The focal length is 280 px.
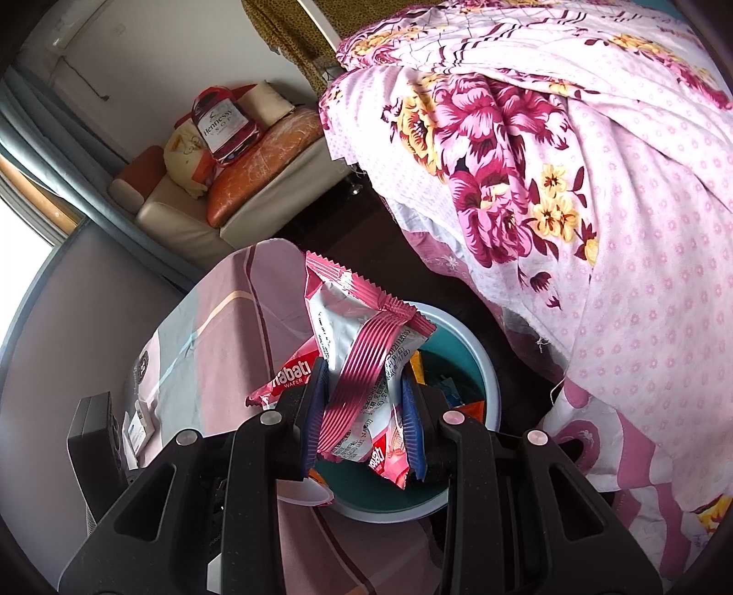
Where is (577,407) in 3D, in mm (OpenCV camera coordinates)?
(192, 99, 181)

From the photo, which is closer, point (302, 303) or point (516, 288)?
point (516, 288)

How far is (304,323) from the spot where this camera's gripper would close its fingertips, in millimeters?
407

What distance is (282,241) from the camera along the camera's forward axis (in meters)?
0.58

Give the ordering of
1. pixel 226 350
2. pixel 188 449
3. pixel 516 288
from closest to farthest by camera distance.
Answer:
1. pixel 188 449
2. pixel 516 288
3. pixel 226 350

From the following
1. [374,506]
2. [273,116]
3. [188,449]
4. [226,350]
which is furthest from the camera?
[273,116]

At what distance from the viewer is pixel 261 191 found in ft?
3.32

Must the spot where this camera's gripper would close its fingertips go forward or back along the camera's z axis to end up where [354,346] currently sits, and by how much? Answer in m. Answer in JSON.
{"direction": "back", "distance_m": 0.020}

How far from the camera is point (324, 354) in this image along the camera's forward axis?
0.386 ft

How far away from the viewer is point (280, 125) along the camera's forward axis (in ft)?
3.60

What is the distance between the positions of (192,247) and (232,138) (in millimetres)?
549

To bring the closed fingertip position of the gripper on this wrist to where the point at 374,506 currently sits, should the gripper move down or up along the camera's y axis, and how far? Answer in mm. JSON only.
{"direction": "down", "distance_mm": 168}

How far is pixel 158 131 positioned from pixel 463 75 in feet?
5.68

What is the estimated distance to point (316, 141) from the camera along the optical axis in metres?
0.97

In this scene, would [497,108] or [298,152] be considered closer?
[497,108]

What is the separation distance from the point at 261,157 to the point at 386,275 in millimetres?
712

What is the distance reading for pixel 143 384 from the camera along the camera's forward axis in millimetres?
460

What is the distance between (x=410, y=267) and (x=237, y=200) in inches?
28.41

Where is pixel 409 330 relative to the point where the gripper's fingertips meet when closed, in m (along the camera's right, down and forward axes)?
(0.018, -0.022, -0.016)

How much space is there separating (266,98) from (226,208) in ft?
2.25

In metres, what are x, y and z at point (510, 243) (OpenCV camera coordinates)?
(0.130, -0.046, 0.220)

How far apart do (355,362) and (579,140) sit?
0.660 ft

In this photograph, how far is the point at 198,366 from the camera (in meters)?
0.35

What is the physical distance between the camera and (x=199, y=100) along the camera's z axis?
3.350 ft

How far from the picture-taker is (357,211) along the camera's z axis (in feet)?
4.03

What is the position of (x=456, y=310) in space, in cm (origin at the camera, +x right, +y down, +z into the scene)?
(26.7, 4.2, 76.5)

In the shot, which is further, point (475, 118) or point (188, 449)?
point (475, 118)
